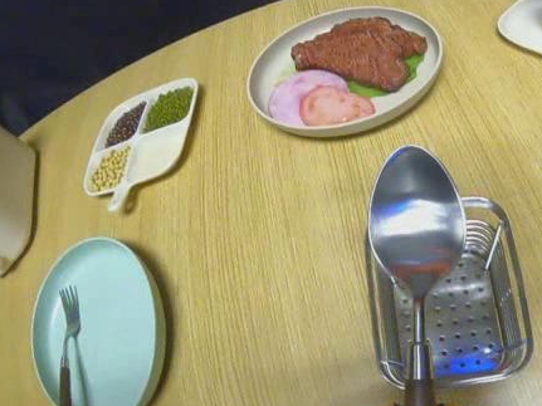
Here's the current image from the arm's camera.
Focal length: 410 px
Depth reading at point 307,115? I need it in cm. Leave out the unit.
39.4
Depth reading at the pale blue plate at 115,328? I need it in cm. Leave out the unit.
38.2
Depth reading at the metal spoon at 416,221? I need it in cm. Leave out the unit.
16.7
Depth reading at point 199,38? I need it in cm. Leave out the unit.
63.7
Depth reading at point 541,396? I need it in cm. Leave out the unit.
20.4
